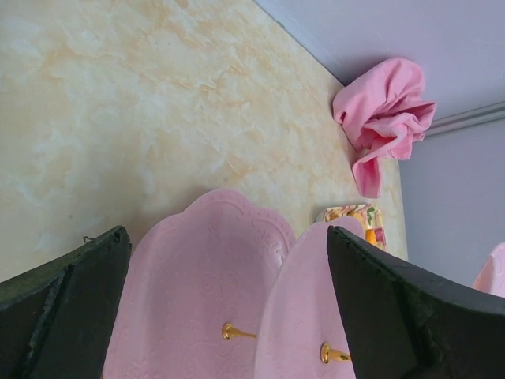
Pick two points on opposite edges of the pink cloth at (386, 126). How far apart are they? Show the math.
Real size ≈ 16.9 cm
Endpoints: (349, 140), (435, 109)
Apparent size = √((435 - 349)² + (140 - 109)²) = 91 px
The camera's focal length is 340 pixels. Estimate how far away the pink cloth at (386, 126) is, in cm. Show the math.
Depth = focal length × real size / apparent size = 340 × 16.9 / 91 = 63.1 cm
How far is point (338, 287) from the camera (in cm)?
13.3
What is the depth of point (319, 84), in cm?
55.7
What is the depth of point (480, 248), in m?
0.695
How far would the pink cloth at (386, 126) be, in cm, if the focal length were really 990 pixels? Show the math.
Depth = focal length × real size / apparent size = 990 × 16.9 / 91 = 183.9 cm
